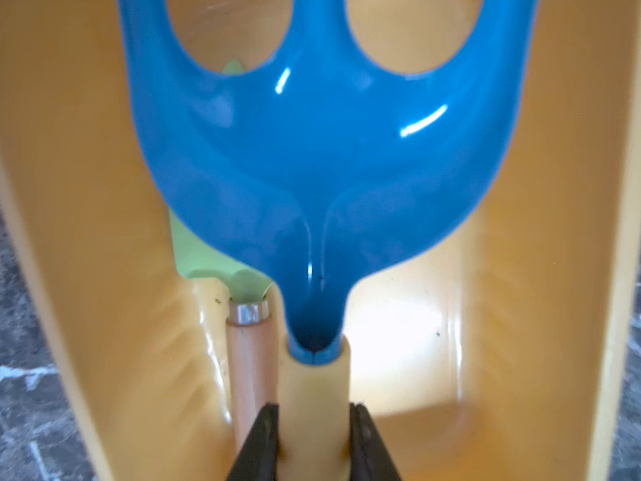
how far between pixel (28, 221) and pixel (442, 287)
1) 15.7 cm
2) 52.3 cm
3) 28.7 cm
1
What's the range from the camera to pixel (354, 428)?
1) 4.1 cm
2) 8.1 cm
2
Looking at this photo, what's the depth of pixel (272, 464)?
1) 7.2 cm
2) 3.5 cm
1
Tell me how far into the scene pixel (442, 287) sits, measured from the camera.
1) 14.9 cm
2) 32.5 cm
1
